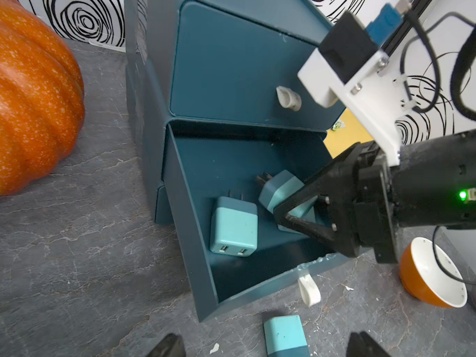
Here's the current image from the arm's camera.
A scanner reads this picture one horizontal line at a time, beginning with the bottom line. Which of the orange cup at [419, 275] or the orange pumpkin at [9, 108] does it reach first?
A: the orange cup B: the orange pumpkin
A
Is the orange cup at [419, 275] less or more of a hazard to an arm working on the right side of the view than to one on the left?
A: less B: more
B
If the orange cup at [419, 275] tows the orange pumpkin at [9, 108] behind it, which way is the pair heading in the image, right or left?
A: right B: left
A
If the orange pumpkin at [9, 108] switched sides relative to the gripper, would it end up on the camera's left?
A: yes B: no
B
